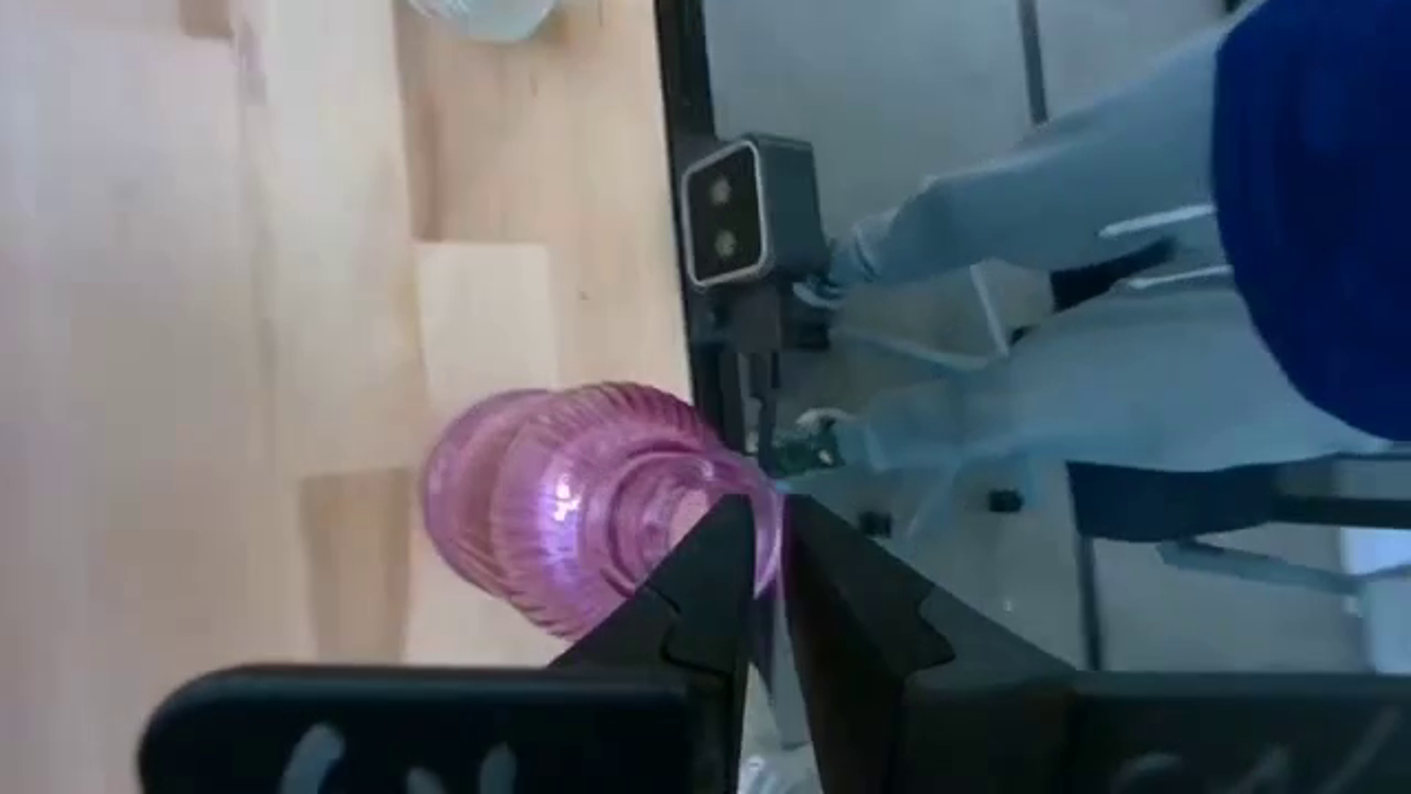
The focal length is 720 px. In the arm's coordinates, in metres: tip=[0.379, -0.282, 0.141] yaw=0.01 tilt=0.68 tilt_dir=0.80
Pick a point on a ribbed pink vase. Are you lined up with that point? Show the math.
Ribbed pink vase: pixel (580, 475)
Going straight down, the gripper lands at: (675, 519)
Offset right in the picture ≈ -0.013 m
Offset up in the picture ≈ 0.009 m
Picture right, in the arm's axes = (cos(yaw), sin(yaw)) = (cos(0.01), sin(0.01)) = (1.000, 0.010)
Picture up, in the arm's axes = (-sin(yaw), cos(yaw)) = (-0.010, 1.000)
Move = offset right × picture right + offset up × picture up = -0.013 × (1.000, 0.010) + 0.009 × (-0.010, 1.000) = (-0.013, 0.009) m
New position = tip + move = (0.379, -0.282) + (-0.013, 0.009) = (0.366, -0.273) m
Distance to move = √((-0.013)² + 0.009²) = 0.016 m
Lined up (within 0.02 m)? 0.016 < 0.02, so yes
